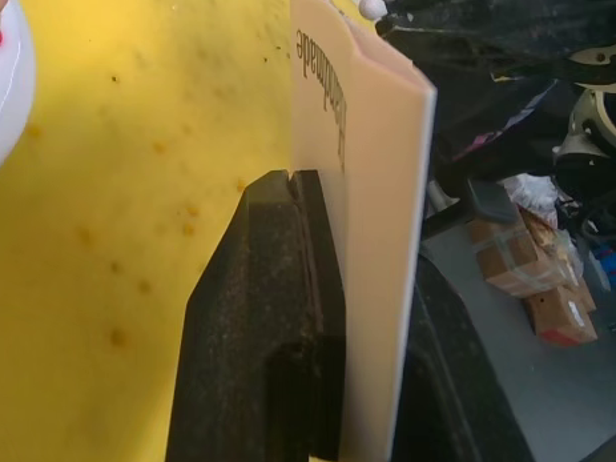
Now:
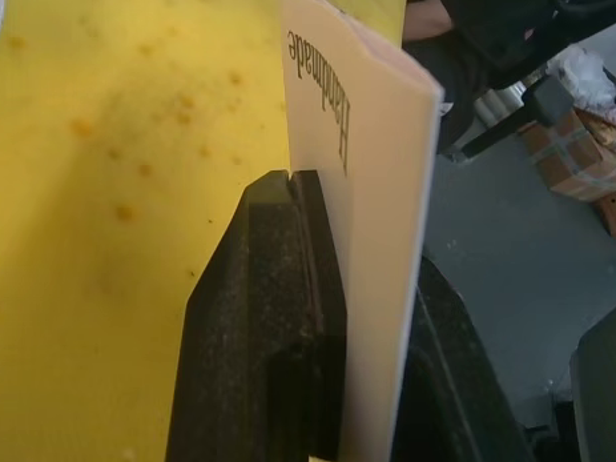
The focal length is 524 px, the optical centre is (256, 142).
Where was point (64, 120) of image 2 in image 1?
[71, 227]
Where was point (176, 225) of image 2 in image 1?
[167, 354]
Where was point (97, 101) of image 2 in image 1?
[106, 206]
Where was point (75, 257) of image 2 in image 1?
[63, 392]
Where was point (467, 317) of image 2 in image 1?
on the gripper
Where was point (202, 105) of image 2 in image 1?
[206, 215]
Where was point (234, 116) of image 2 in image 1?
hidden
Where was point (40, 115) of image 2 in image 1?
[48, 219]
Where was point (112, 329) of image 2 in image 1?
out of view
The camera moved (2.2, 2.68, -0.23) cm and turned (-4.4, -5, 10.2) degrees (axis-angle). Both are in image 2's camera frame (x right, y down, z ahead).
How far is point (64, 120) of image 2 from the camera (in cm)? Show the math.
Same point in image 1: (71, 227)
Lens distortion: small
With the camera's turn undone = (71, 227) rotated by (4.4, 5, -10.2) degrees = (136, 211)
Disparity in y = 211 - 120 = 91 px
Pixels from centre = 211 - 142 = 69 px
Depth = (focal length * move down - pixels from centre * move ahead) / disparity = (524 * 2.68 - 69 * (-0.23)) / 91 = (1404.32 - (-15.87)) / 91 = 1420.19 / 91 = 15.6 cm
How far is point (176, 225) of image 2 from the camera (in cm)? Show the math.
Same point in image 1: (167, 354)
Lens distortion: small
With the camera's turn undone = (167, 354) rotated by (4.4, 5, -10.2) degrees = (249, 315)
Disparity in y = 315 - 225 = 90 px
Pixels from centre = 315 - 142 = 173 px
Depth = (focal length * move down - pixels from centre * move ahead) / disparity = (524 * 2.68 - 173 * (-0.23)) / 90 = (1404.32 - (-39.79)) / 90 = 1444.11 / 90 = 16.0 cm
